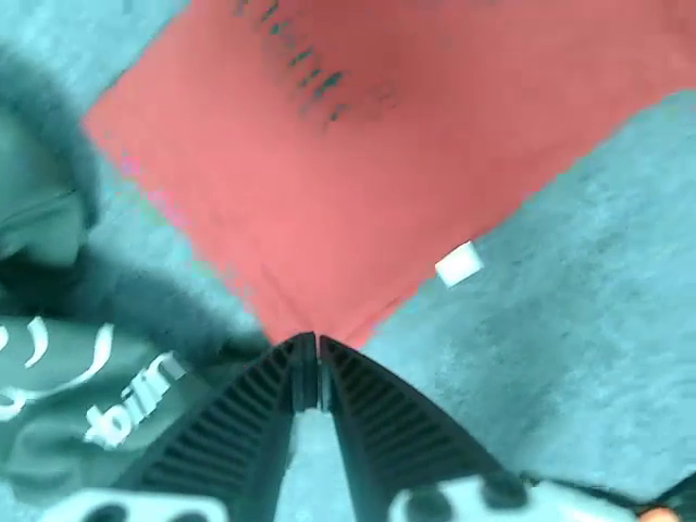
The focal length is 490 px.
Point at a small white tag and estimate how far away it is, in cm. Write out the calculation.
Position in the image: (459, 263)
Edges: (438, 277), (477, 253)
Span in pixels = √((477 − 438)² + (277 − 253)²) = 46 px
Actual span ≈ 2.0 cm
Distance from the camera = focal length × actual span / span in pixels = 490 × 2.0 / 46 = 21.3 cm
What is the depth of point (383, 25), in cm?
18.6
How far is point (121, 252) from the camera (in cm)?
21.9
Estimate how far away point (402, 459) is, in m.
0.089
